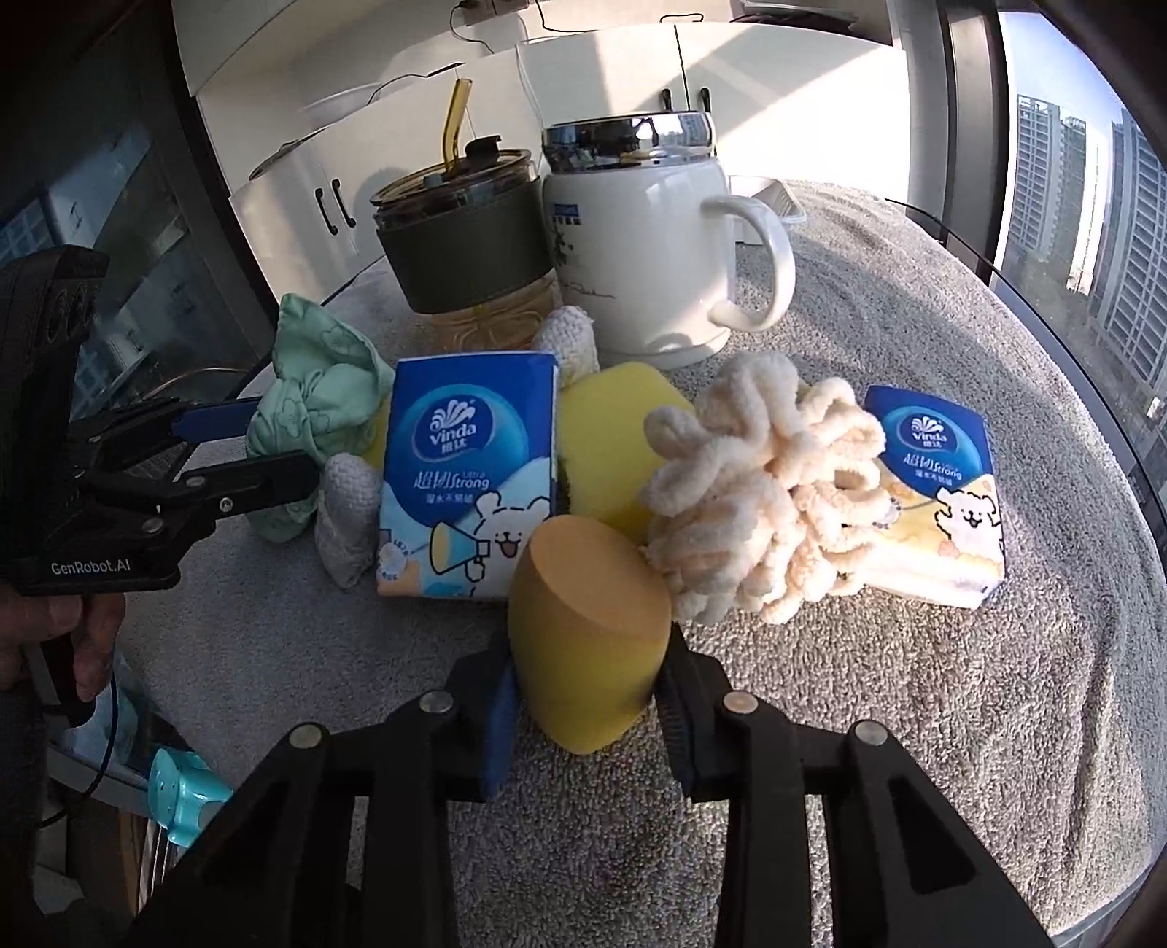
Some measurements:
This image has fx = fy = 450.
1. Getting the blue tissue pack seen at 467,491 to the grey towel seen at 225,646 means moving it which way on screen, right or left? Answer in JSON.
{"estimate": "left"}
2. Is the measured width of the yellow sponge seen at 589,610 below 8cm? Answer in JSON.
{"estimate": true}
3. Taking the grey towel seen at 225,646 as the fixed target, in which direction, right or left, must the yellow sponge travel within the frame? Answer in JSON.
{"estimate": "left"}
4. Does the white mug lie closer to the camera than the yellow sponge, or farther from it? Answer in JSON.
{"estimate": "farther"}
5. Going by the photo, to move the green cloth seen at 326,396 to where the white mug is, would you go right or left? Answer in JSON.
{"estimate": "right"}
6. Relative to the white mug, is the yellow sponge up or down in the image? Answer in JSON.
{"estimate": "down"}
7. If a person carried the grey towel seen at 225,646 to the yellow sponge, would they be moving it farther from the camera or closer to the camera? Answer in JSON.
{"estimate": "closer"}
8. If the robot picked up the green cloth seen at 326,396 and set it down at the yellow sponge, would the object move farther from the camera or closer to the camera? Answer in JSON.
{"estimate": "closer"}
